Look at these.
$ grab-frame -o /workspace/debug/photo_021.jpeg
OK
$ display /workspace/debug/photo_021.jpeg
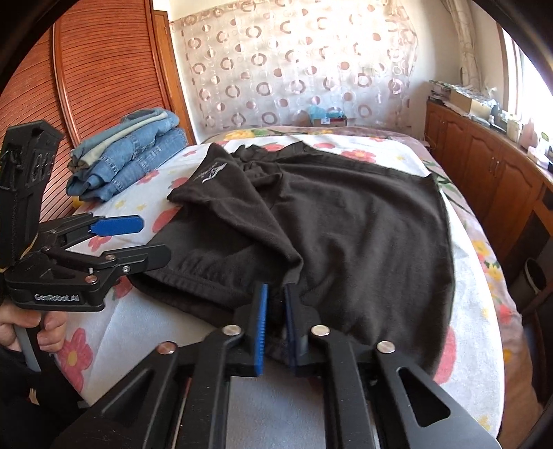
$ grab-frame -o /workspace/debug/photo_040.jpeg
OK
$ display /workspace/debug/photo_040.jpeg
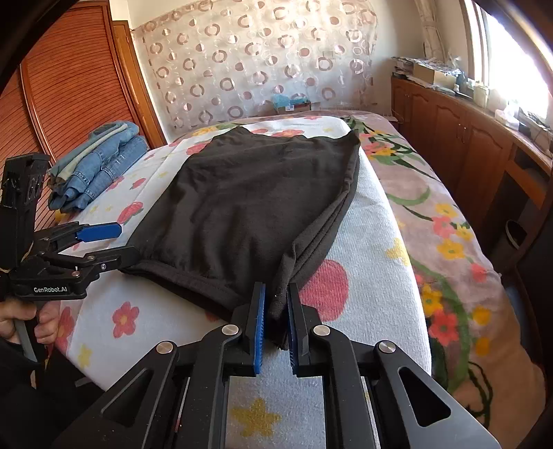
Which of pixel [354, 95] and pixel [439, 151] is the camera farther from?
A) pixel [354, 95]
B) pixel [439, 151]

A

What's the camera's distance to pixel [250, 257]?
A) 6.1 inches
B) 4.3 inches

A

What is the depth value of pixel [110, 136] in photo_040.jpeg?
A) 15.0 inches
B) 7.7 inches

A

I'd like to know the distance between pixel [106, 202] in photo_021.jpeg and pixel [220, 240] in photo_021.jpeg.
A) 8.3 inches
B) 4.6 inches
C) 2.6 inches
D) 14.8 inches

D

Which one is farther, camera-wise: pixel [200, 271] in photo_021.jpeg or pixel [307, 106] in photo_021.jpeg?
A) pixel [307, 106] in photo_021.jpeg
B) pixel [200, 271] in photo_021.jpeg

A

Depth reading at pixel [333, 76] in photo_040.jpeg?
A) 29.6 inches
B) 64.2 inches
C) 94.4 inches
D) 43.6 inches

B

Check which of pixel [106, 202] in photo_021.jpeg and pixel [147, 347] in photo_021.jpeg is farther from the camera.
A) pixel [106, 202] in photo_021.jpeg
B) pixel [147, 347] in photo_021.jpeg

A

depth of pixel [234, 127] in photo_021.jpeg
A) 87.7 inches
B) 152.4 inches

A

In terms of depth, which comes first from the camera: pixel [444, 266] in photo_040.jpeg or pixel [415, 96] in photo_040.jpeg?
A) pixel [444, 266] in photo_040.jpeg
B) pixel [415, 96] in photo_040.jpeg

A

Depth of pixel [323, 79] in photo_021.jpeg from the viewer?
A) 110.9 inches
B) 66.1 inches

B

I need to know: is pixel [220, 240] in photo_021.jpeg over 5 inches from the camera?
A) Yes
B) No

A

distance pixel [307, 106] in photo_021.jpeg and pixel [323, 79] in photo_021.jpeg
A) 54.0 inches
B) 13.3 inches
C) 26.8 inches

B

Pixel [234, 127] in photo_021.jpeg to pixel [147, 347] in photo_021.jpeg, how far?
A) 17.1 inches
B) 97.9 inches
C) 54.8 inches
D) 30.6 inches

B

